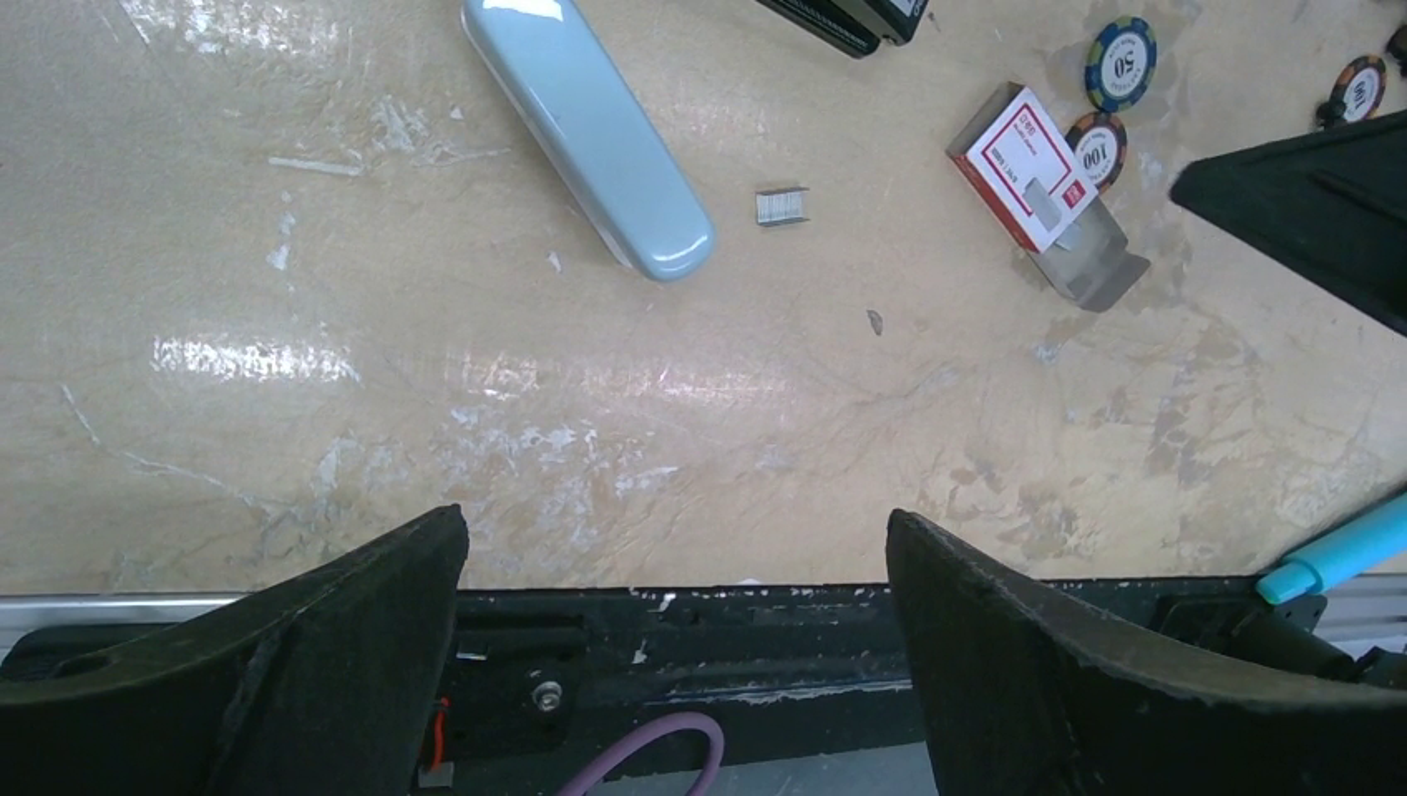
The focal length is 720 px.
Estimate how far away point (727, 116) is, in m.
0.269
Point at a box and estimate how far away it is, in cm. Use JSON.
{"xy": [1009, 150], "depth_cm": 30.0}
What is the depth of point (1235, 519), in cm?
50.1
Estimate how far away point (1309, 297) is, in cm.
43.9
